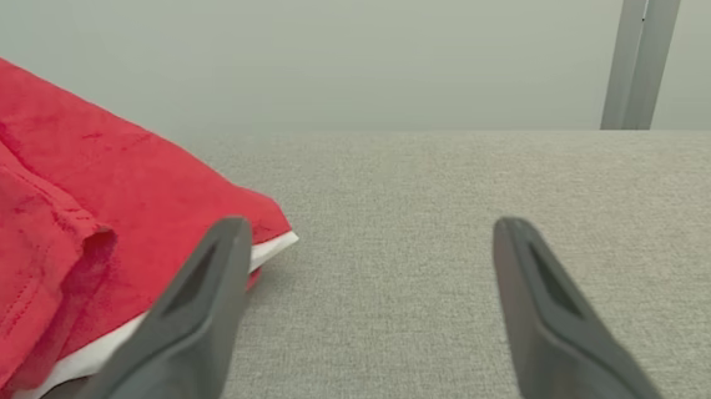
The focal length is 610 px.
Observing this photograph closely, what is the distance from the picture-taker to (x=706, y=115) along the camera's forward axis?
33.76 inches

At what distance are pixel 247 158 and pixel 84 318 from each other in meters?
0.265

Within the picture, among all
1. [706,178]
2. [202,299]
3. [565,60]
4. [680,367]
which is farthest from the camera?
[565,60]

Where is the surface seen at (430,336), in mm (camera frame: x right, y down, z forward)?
(37, 68, 305)

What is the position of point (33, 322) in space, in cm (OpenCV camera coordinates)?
(-12.4, 4.7, 23.0)

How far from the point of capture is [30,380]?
0.243 metres

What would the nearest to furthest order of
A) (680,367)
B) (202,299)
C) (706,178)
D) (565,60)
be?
(202,299), (680,367), (706,178), (565,60)

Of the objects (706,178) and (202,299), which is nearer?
(202,299)

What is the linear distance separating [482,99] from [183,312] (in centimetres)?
80.2

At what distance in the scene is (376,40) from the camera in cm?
80.7

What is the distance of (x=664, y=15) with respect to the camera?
0.794 metres

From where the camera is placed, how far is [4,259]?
0.236 m

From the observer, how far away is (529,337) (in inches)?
3.27

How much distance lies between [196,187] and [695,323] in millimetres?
261

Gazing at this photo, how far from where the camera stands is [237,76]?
0.830 m

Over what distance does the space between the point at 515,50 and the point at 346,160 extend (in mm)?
429

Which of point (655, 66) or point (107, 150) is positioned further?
point (655, 66)

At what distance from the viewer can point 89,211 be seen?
266mm

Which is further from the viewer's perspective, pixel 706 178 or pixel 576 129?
pixel 576 129

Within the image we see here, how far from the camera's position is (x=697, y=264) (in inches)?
13.70

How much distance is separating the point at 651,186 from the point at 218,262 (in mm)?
409

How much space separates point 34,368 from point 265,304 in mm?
119

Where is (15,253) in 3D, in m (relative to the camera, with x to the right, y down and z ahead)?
(-0.134, 0.021, 0.237)
